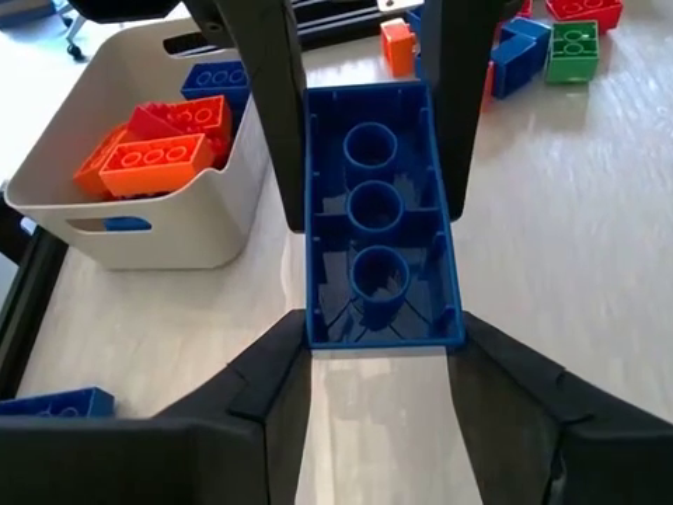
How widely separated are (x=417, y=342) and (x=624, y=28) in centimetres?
40.5

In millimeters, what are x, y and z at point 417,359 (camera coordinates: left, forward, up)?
(-44, 249, -59)

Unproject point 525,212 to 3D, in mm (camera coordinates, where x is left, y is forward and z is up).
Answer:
(-119, 290, 25)

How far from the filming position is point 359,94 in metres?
0.108

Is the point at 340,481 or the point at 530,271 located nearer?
the point at 340,481

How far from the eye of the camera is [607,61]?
352 millimetres

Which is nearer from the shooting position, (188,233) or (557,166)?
(188,233)

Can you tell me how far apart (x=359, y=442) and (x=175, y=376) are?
11.9cm

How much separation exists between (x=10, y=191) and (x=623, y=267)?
36.8 centimetres

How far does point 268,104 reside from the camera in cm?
10.3

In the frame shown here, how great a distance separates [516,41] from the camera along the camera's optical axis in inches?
13.39

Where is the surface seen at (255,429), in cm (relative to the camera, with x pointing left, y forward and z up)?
(1.1, 6.0, -2.4)

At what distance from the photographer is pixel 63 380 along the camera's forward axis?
0.934ft

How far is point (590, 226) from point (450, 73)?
0.217 metres

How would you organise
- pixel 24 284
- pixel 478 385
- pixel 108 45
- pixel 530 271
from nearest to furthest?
1. pixel 478 385
2. pixel 530 271
3. pixel 24 284
4. pixel 108 45

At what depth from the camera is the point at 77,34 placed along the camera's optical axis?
2479mm

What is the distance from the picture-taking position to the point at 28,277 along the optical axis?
32.4 cm

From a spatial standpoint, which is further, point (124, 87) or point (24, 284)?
point (124, 87)

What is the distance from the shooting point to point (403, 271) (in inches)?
3.68

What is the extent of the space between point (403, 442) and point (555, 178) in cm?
19.5

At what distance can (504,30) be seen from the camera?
1.166 feet

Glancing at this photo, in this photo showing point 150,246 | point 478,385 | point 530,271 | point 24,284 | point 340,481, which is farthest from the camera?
point 24,284

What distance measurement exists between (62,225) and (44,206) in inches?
0.83
